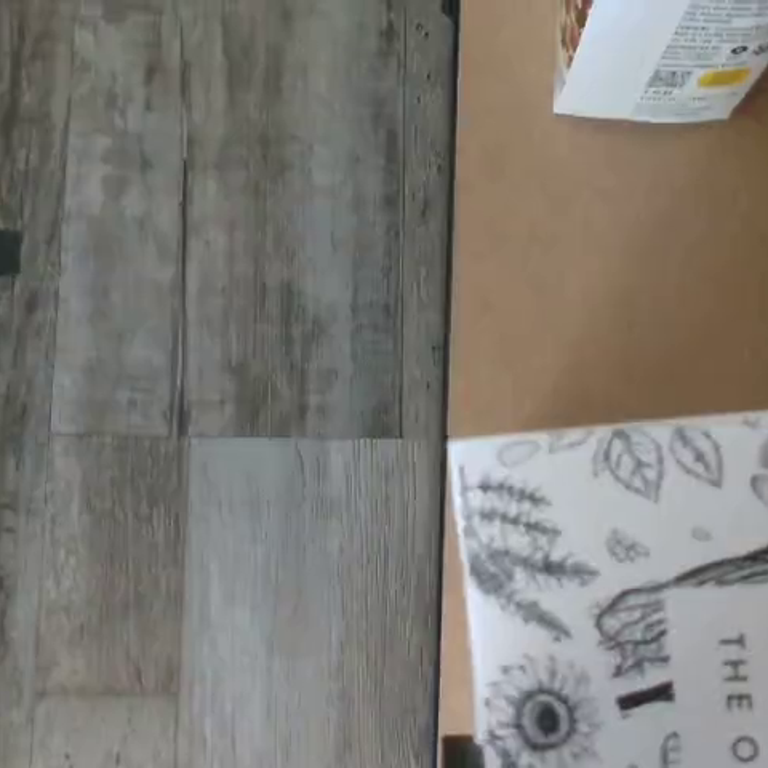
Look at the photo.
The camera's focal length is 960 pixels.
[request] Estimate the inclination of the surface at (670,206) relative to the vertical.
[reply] 90 degrees
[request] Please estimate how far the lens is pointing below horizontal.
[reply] 82 degrees
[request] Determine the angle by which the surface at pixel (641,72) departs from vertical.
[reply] 0 degrees
